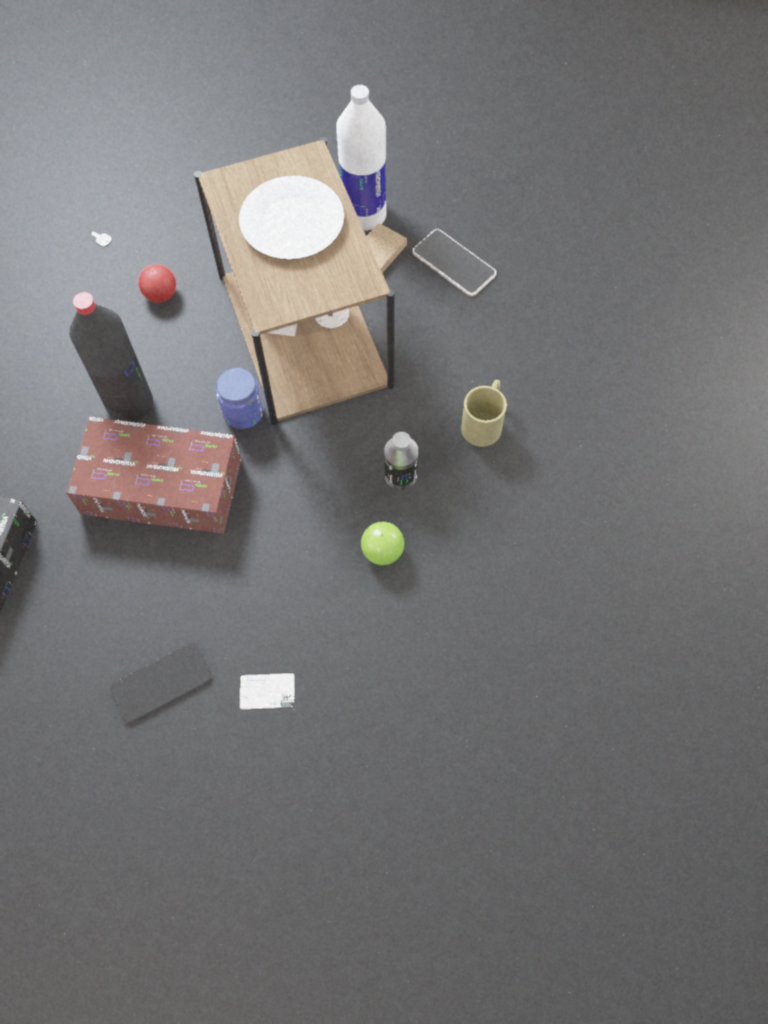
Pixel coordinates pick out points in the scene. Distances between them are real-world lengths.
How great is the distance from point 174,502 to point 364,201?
2.340 feet

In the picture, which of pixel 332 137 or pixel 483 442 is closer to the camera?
pixel 483 442

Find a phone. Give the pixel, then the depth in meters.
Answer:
[454, 262], 2.000 meters

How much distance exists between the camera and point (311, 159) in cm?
175.3

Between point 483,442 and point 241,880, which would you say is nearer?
point 241,880

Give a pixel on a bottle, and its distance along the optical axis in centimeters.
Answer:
[401, 461], 171.8 centimeters

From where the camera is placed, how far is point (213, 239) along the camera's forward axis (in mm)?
1885

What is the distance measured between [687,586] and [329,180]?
0.92 meters

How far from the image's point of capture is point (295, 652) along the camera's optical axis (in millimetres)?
1682

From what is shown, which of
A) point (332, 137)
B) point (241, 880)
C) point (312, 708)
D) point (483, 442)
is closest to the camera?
point (241, 880)

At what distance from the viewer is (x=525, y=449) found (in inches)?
72.30

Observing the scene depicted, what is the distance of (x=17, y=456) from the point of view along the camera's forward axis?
6.030ft

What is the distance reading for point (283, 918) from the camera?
151.3 centimetres

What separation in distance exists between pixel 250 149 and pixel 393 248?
407 mm

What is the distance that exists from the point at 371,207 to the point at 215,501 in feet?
2.27

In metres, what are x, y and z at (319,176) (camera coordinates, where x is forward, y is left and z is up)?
(1.737, 0.110, 0.571)

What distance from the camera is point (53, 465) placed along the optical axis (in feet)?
6.00

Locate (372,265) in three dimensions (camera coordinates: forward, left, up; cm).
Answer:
(165.8, 1.9, 40.0)

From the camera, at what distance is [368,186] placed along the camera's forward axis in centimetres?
193.4
